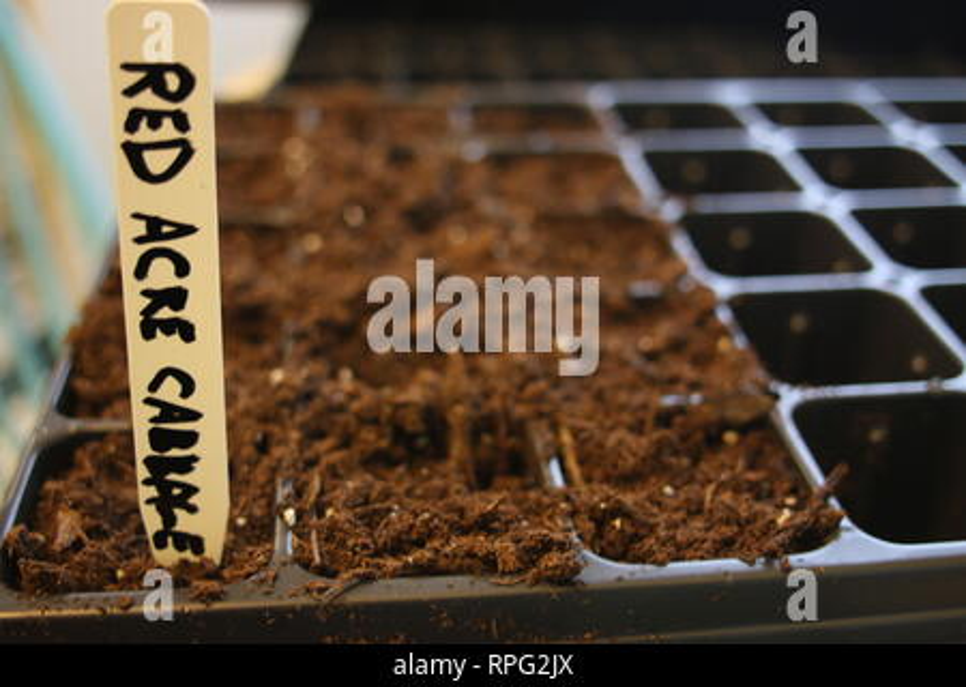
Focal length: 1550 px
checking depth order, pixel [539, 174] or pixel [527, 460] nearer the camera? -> pixel [527, 460]
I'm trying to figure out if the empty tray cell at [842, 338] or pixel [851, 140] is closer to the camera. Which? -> the empty tray cell at [842, 338]
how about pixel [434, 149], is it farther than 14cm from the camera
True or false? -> true
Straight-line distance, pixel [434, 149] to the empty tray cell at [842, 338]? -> approximately 9.7cm
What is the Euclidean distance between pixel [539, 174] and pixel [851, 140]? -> approximately 6.6cm
